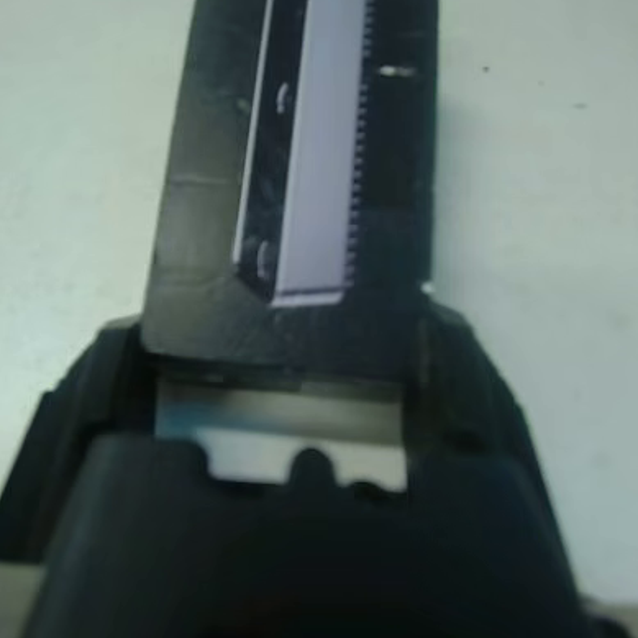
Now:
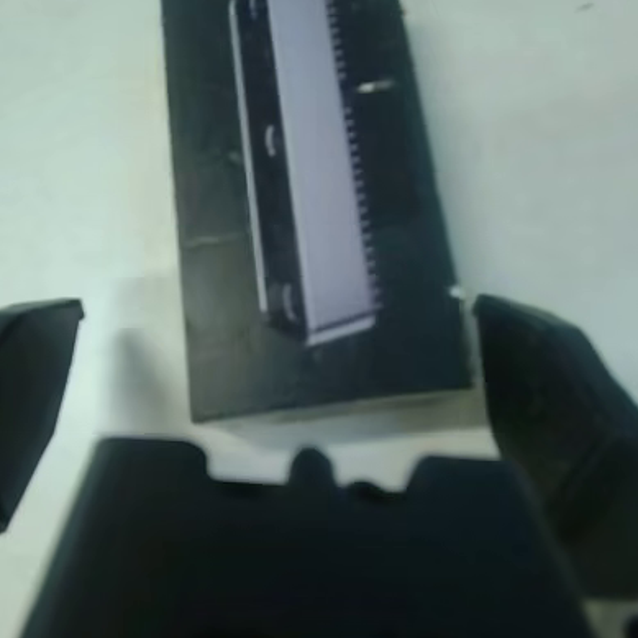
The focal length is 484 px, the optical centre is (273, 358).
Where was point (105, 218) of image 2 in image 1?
[129, 209]
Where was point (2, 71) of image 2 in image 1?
[71, 70]
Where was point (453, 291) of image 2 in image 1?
moved
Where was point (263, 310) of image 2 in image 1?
moved
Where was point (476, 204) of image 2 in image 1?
[478, 272]
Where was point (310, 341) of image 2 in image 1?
moved
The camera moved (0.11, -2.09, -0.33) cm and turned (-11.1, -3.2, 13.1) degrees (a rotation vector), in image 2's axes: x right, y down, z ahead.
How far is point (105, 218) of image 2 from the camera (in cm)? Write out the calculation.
In image 1: (129, 209)
Lens distortion: small
Corrected for the turn = (129, 209) rotated by (11.1, 3.2, -13.1) degrees = (106, 140)
Parallax in y = 140 - 218 = -78 px
Pixels from centre = 140 - 358 = -218 px
Depth = (focal length * move down - pixels from centre * move ahead) / parallax = (484 * (-2.09) - (-218) * (-0.33)) / (-78) = (-1011.56 - 71.94) / (-78) = -1083.5 / (-78) = 13.9 cm
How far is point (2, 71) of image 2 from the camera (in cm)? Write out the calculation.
In image 1: (71, 70)
Lens distortion: small
Corrected for the turn = (71, 70) rotated by (11.1, 3.2, -13.1) degrees = (-1, -4)
Parallax in y = -4 - 71 = -75 px
Pixels from centre = -4 - 358 = -362 px
Depth = (focal length * move down - pixels from centre * move ahead) / parallax = (484 * (-2.09) - (-362) * (-0.33)) / (-75) = (-1011.56 - 119.46) / (-75) = -1131.02 / (-75) = 15.1 cm
